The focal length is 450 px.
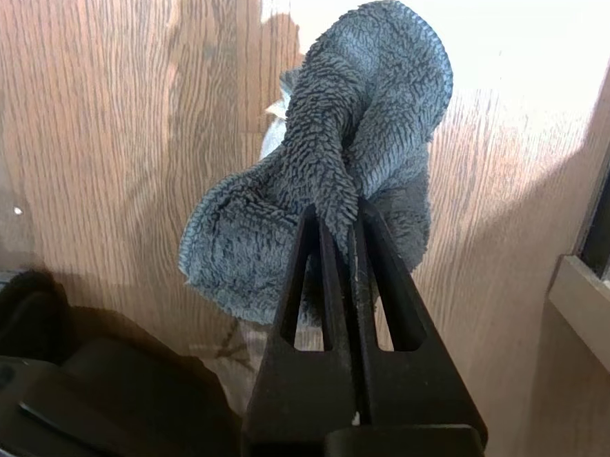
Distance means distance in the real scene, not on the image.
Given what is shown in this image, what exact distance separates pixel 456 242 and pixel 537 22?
9.19 inches

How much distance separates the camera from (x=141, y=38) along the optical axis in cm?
41.6

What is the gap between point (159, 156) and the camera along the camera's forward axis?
463mm

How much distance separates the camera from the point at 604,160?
46.9cm

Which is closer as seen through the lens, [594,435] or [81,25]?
[81,25]

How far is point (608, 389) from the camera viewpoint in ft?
1.971

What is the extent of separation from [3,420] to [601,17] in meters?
0.604

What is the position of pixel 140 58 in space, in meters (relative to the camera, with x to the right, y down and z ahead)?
(-0.159, -0.163, 0.423)

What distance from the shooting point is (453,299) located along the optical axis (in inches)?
21.27

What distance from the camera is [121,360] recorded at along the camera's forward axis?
0.477 m

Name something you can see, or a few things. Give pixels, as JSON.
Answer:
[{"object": "soft cloth", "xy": [335, 158]}]

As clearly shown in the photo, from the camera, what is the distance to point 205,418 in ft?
1.676

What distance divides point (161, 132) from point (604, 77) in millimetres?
443

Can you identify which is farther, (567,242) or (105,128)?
(567,242)

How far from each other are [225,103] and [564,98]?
1.107ft

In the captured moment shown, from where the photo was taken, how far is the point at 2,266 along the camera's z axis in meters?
0.522

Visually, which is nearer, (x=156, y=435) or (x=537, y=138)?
(x=156, y=435)

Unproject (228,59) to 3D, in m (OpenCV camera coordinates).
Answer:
(-0.075, -0.162, 0.423)
